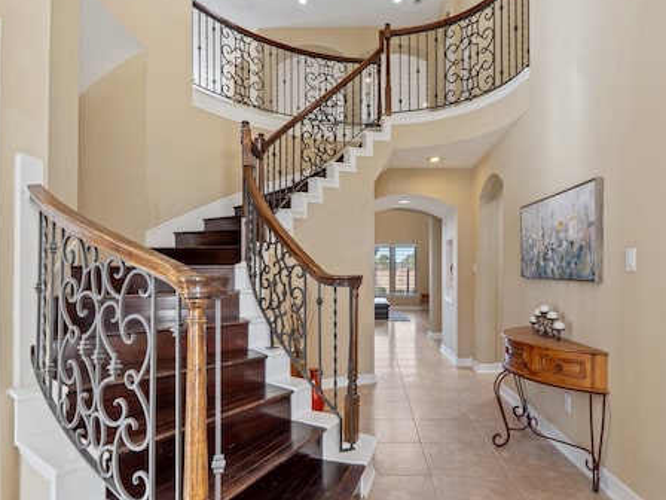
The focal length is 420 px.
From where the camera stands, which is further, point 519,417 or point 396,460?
point 519,417

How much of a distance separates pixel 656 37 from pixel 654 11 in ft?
0.49

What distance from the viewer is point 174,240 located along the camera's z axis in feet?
14.4

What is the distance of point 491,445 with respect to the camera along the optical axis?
3067mm

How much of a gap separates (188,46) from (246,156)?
1.94m

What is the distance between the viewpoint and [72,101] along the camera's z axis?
2599 millimetres

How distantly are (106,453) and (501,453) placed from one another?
2.58m

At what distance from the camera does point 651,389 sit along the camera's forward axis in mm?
2012

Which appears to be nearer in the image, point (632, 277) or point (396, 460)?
point (632, 277)

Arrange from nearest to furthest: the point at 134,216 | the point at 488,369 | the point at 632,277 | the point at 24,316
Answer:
the point at 24,316, the point at 632,277, the point at 134,216, the point at 488,369

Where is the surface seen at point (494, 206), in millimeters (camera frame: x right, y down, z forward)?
(2202, -586, 5618)

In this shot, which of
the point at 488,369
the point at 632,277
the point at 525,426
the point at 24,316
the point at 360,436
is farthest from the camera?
the point at 488,369

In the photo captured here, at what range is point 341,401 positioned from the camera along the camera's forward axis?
4.11m

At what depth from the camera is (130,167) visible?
164 inches

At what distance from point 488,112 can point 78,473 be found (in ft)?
14.4

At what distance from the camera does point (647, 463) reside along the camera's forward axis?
6.63ft

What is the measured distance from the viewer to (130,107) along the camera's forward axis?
4176 millimetres

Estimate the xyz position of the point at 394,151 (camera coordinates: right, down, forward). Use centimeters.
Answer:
(73, -113, 489)

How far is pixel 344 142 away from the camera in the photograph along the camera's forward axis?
5731 millimetres

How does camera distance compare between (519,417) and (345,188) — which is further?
(345,188)

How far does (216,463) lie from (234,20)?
7.95 m

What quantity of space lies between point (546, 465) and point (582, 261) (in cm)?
141

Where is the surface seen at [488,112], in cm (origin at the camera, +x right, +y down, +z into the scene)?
(163, -142, 437)
